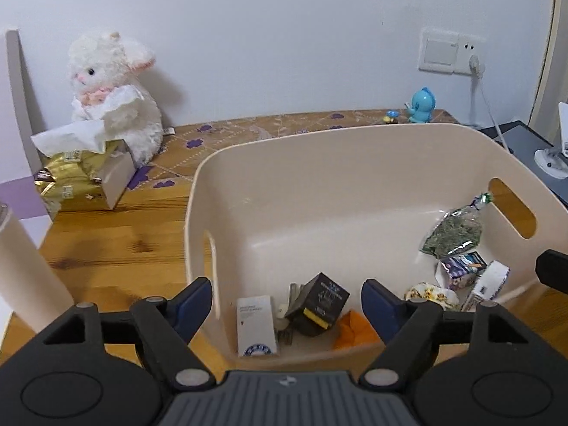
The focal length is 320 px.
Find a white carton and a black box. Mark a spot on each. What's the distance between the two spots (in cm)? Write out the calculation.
White carton: pixel (256, 327), depth ≈ 25.4 cm
Black box: pixel (324, 302), depth ≈ 24.9 cm
Difference in the image plane ≈ 6.0 cm
Depth difference = 25.4 - 24.9 = 0.5 cm
Straight-line distance = √(difference in the image plane² + depth difference²) = √(6.0² + 0.5²) = 6.0 cm
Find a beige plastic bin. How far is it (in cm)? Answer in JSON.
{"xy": [330, 165], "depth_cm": 32.0}
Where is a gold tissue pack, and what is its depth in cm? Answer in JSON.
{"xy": [81, 180], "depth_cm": 38.7}
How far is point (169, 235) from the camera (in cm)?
37.0
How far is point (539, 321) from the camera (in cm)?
24.6
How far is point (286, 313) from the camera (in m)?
0.27
